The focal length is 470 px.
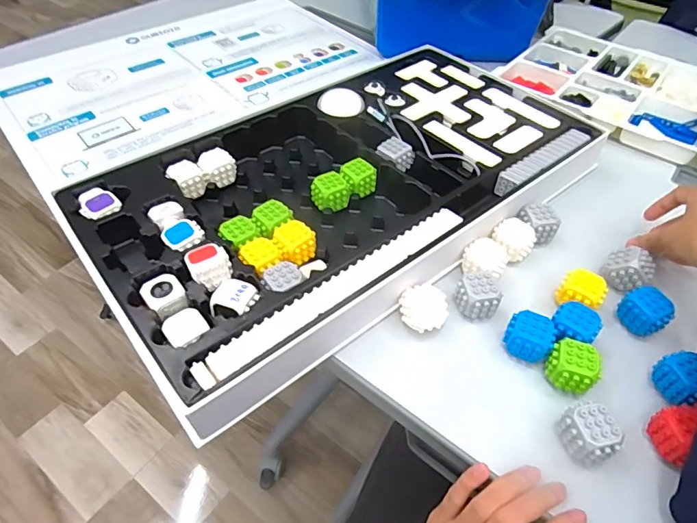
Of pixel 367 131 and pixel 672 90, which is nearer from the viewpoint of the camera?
pixel 367 131

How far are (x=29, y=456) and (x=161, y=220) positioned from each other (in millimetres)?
798

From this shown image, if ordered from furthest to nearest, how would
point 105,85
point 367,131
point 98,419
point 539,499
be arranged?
point 98,419
point 105,85
point 367,131
point 539,499

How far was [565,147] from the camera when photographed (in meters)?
0.533

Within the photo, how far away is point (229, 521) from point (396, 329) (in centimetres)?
66.1

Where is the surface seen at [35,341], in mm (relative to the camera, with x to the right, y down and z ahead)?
(-746, 190, 1109)

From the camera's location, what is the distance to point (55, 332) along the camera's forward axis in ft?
3.688

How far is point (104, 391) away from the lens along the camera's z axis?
103.0cm

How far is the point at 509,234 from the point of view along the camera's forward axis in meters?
0.469

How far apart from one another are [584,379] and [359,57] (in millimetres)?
607

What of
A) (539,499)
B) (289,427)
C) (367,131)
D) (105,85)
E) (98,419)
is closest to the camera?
(539,499)

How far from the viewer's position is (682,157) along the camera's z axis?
59.1 centimetres

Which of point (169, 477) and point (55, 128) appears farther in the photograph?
point (169, 477)

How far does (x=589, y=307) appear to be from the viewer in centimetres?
41.1

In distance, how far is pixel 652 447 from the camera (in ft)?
1.166

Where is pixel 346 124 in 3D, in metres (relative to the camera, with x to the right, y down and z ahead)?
(-0.003, -0.165, 0.558)

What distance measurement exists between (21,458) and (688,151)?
4.105 feet

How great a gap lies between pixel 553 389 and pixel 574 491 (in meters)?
0.076

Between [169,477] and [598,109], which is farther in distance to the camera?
[169,477]

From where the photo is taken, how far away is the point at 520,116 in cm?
57.4

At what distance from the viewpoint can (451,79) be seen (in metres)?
0.630

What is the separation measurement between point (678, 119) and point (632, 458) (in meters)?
0.513

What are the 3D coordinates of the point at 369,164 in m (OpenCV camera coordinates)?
(0.023, -0.107, 0.514)
